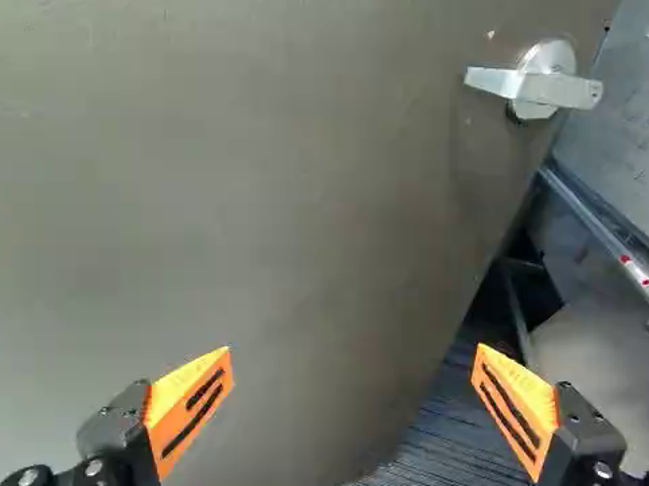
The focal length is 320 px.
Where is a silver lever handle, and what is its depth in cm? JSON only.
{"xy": [542, 86], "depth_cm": 30.8}
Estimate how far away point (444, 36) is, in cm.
30.1
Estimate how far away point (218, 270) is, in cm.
35.3
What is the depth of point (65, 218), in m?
0.27
